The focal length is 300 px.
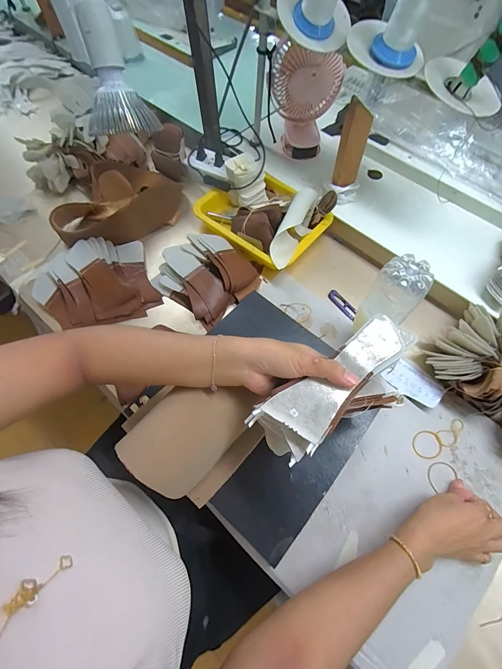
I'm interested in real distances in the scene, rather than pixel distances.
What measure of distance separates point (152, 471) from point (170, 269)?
385mm

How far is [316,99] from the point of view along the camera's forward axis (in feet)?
2.148

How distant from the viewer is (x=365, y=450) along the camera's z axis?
449 mm

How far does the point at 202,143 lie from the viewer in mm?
697

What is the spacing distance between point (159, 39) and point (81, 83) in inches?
15.78

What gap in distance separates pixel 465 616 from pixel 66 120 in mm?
1105

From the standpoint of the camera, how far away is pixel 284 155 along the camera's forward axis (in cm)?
71.2

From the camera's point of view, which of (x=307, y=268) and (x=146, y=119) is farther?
(x=307, y=268)

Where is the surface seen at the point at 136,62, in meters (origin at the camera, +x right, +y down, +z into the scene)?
(-0.338, -0.806, 0.911)

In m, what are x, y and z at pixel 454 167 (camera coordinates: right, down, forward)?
(0.441, -0.360, 0.633)

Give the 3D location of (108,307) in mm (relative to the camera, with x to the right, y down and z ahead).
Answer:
(-262, -49, 558)

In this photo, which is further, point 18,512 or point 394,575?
point 394,575

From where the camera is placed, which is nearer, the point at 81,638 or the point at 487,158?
the point at 81,638

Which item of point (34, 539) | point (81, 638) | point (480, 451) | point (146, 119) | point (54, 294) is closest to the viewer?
point (81, 638)

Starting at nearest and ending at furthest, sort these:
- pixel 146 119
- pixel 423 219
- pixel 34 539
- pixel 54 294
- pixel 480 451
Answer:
1. pixel 34 539
2. pixel 146 119
3. pixel 480 451
4. pixel 54 294
5. pixel 423 219

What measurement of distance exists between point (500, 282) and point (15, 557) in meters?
0.699

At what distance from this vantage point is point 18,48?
3.010ft

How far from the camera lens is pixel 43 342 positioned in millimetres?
317

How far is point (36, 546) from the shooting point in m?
0.203

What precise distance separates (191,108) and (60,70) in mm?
374

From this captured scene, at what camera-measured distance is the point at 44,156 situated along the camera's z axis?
0.687 meters

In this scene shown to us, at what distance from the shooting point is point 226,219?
65.6cm

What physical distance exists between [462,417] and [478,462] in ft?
0.219
